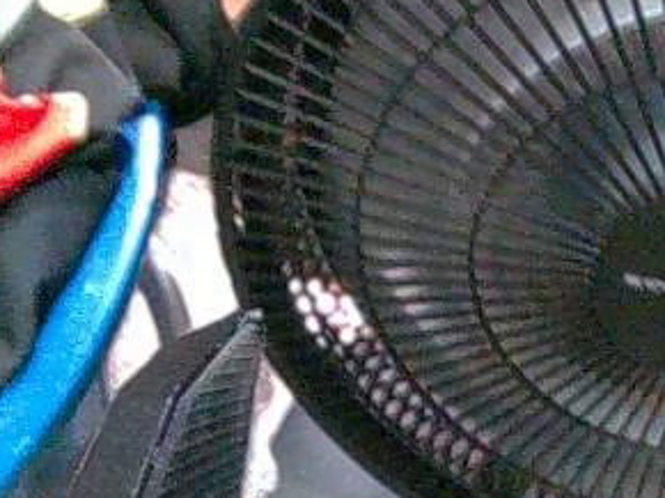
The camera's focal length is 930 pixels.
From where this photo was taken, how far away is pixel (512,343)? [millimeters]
Roughly 328 mm.
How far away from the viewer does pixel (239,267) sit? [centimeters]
About 32.9 cm from the camera.
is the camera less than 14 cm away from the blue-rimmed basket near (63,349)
No
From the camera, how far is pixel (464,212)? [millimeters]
It's 299 mm away.
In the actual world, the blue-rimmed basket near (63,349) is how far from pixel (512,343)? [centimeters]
I'd say 16.3 cm.
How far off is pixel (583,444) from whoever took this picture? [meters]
I'd estimate 0.352 m.
